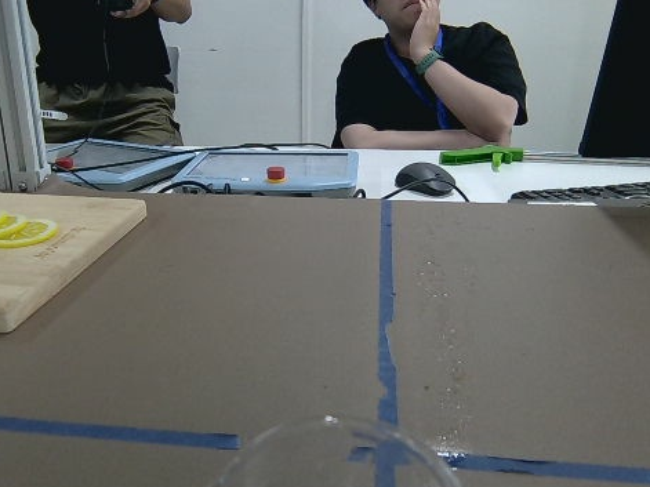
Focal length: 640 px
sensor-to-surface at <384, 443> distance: 30.9 centimeters
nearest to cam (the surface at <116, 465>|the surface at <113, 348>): the surface at <116, 465>
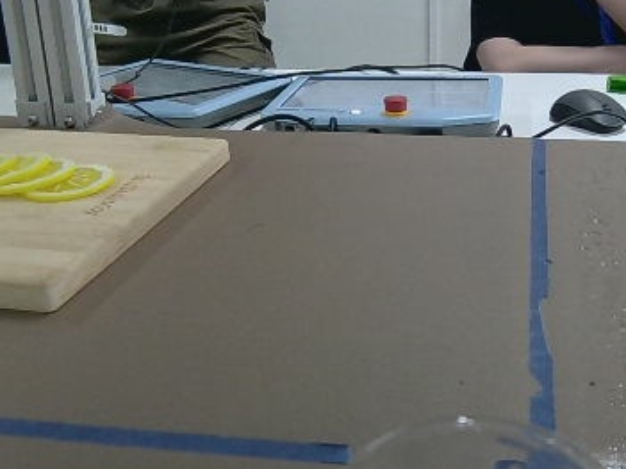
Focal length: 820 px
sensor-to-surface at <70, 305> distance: 43.7 centimeters
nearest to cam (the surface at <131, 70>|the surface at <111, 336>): the surface at <111, 336>
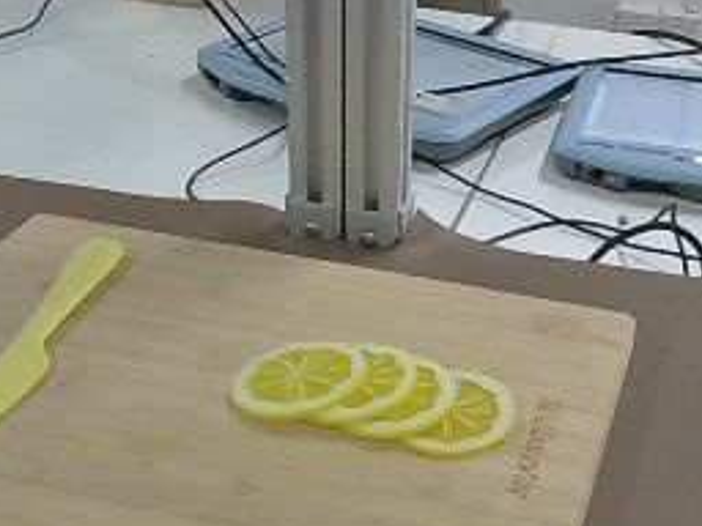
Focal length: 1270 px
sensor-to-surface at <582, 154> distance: 100.3 centimeters
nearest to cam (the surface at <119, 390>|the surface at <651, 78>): the surface at <119, 390>
